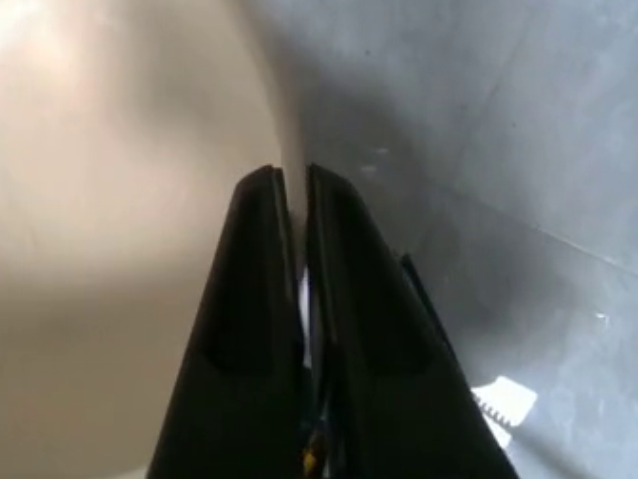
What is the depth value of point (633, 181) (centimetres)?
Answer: Approx. 65.7 centimetres
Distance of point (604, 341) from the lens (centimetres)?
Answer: Approx. 68.8 centimetres
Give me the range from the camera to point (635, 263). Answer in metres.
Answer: Approx. 0.671 metres
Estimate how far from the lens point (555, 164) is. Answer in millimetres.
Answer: Approx. 665 millimetres
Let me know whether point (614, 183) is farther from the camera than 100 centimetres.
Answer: No
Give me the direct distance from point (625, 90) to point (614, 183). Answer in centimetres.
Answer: Approx. 9.2 centimetres
